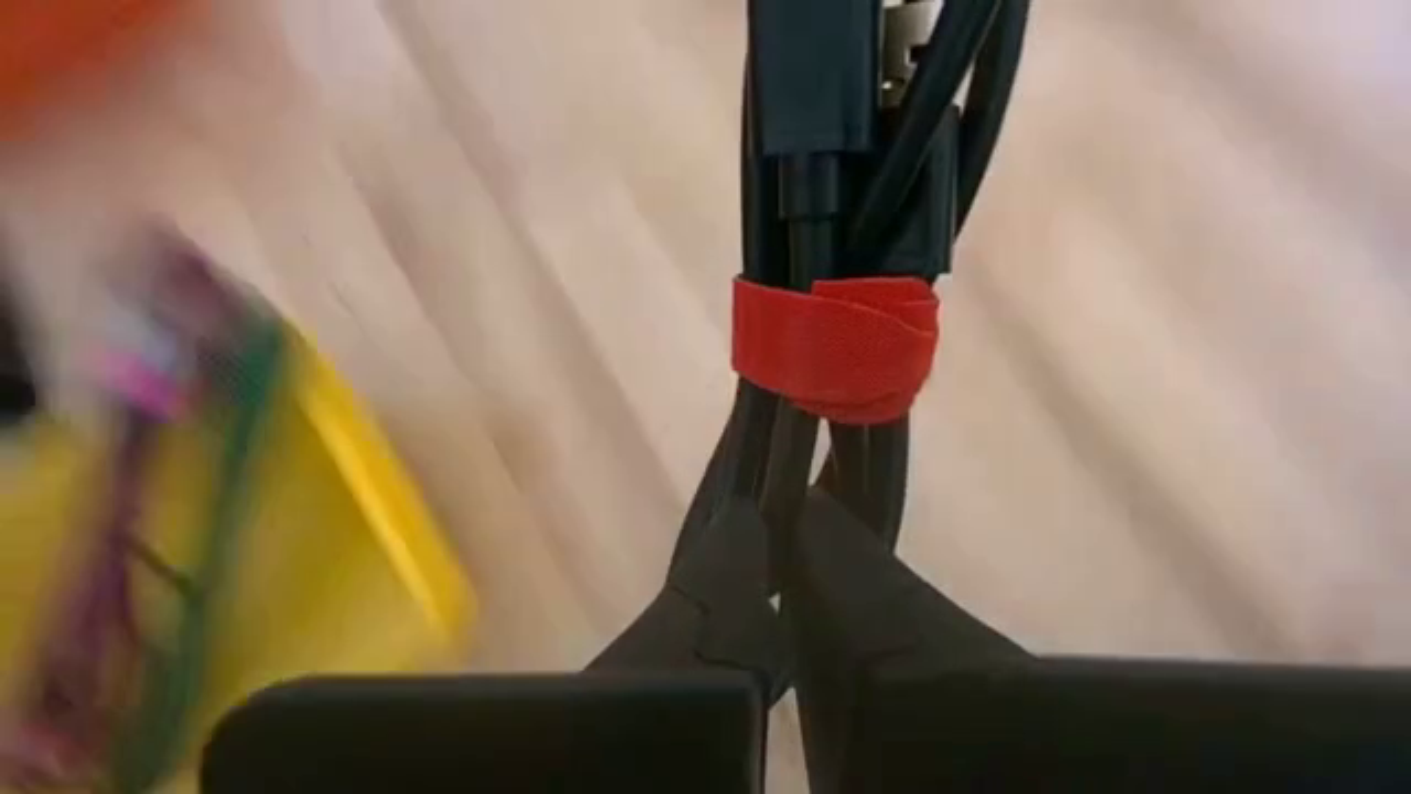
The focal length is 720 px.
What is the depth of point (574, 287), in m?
0.278
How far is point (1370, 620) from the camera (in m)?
0.225
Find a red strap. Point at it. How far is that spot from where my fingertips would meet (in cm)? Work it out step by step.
Where the fingertips would meet: pixel (768, 524), depth ≈ 10.9 cm
Red strap: pixel (834, 349), depth ≈ 10.0 cm
Ahead = object depth - fingertip depth = 10.0 - 10.9 = -0.9 cm
Right of the fingertips ≈ 0.8 cm
Down from the fingertips ≈ -2.6 cm
Total distance = √(ahead² + right² + down²) = √((-0.9)² + 0.8² + (-2.6)²) = 2.9 cm
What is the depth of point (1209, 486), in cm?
23.8
